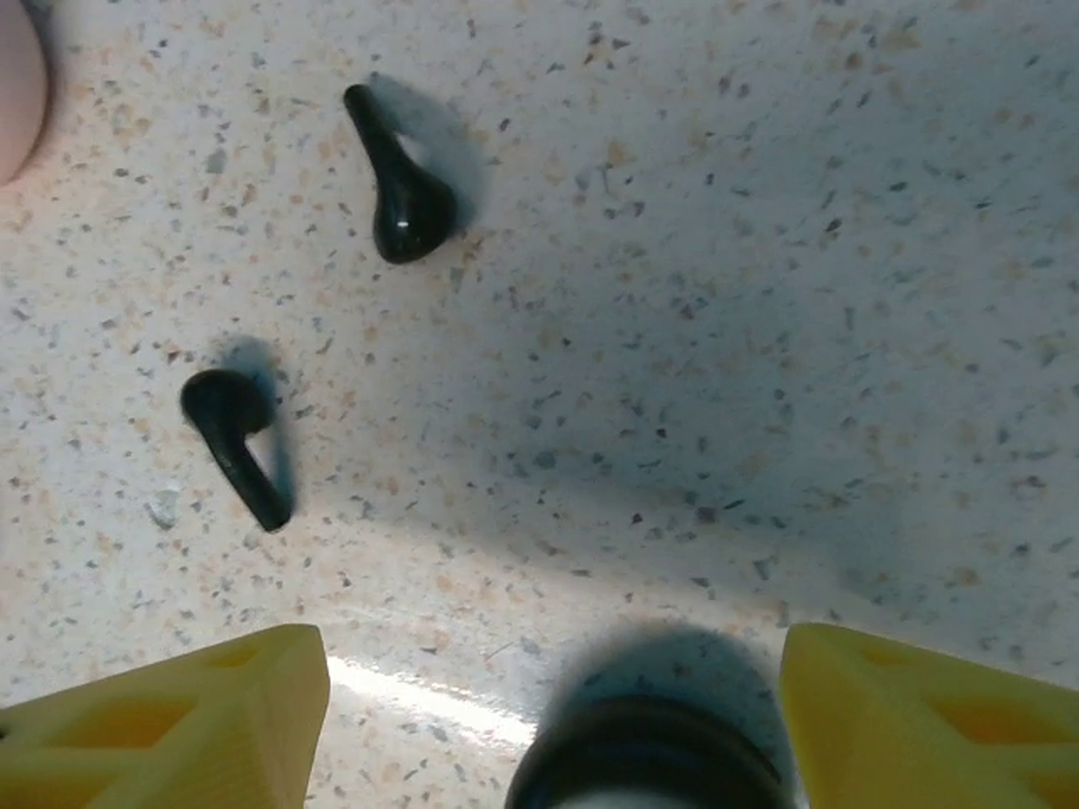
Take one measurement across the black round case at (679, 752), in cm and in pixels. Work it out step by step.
Actual span ≈ 3.9 cm
Edges: (528, 752), (761, 752)
Span in pixels = 761 − 528 = 233 px
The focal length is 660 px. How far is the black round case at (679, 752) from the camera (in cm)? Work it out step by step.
Distance from the camera = focal length × actual span / span in pixels = 660 × 3.9 / 233 = 11.0 cm
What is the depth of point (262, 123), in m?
0.123
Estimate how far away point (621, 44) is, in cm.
10.7
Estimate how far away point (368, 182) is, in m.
0.120
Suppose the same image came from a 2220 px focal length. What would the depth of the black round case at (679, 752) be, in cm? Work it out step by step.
Distance from the camera = focal length × actual span / span in pixels = 2220 × 3.9 / 233 = 37.2 cm
